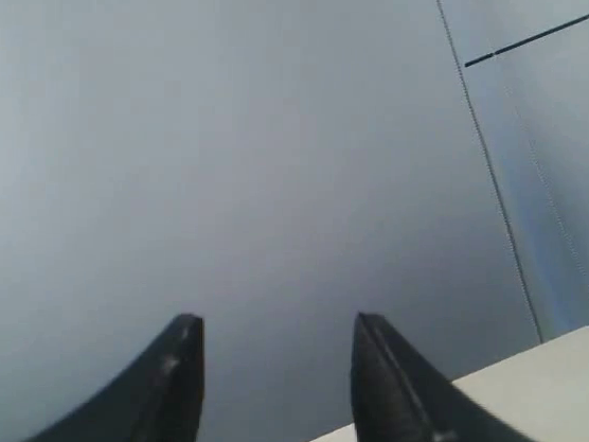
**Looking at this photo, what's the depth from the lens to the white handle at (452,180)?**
Not in this picture.

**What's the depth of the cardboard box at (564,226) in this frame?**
No cardboard box visible.

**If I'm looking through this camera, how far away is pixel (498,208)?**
79.5 centimetres.

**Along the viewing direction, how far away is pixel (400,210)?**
77.7 centimetres.

